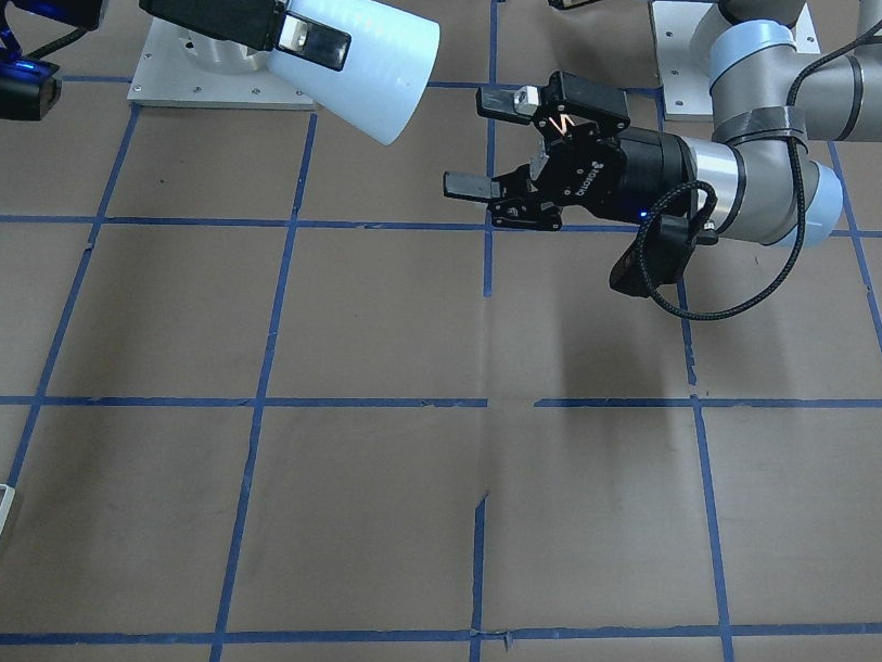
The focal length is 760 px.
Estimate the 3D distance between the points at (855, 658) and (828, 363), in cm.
31.8
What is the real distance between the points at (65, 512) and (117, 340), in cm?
19.6
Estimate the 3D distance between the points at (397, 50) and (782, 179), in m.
0.324
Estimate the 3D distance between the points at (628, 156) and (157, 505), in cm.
60.5
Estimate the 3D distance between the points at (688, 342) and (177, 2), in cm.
67.3
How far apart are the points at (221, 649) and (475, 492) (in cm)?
27.8
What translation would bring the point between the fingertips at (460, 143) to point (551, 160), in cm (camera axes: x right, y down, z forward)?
6.6, 1.0, 0.9
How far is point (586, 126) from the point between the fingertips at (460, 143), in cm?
9.3
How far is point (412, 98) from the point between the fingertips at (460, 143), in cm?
9.7
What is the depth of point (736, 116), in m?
0.636
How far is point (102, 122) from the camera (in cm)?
103.2
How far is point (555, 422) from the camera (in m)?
0.844
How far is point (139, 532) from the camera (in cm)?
76.8
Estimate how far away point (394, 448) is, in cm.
82.6
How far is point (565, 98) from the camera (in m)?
0.502
